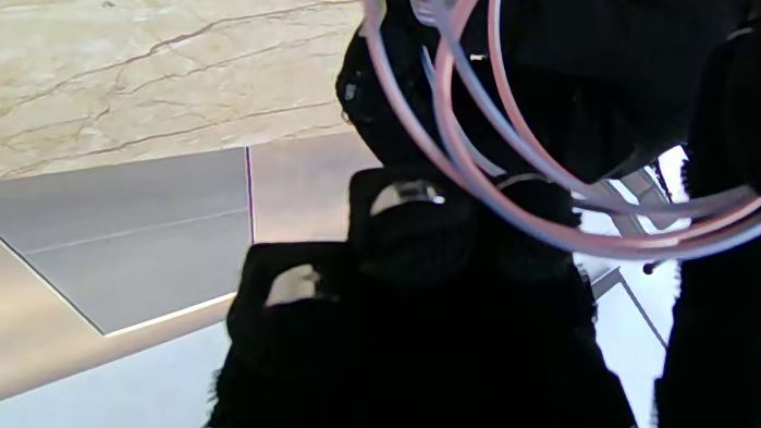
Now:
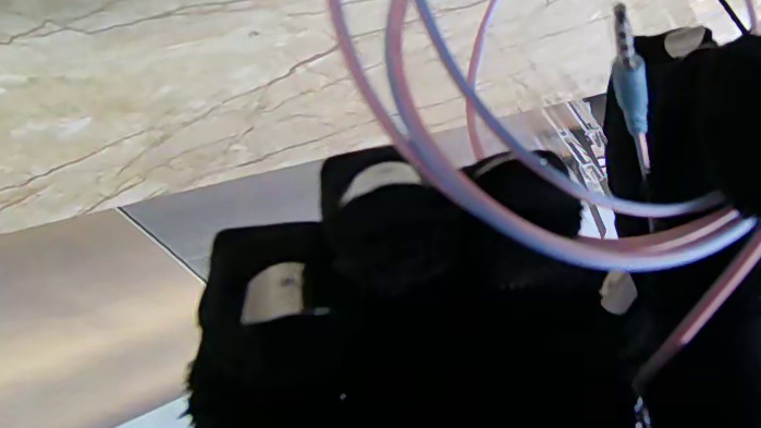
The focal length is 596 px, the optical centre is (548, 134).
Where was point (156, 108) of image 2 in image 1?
out of view
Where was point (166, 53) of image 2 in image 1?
[5, 15]
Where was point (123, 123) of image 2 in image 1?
out of view
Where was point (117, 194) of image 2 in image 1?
out of view
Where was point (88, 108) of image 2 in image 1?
out of view
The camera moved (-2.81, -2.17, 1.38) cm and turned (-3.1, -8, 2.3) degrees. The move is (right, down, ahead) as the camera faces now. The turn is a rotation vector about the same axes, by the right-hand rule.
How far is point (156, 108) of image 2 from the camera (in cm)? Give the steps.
In image 1: out of view, so can't triangulate
Depth: about 31.5 cm
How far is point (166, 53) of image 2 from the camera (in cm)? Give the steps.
In image 1: (5, 15)
Lens distortion: too large to triangulate
Depth: about 28.3 cm
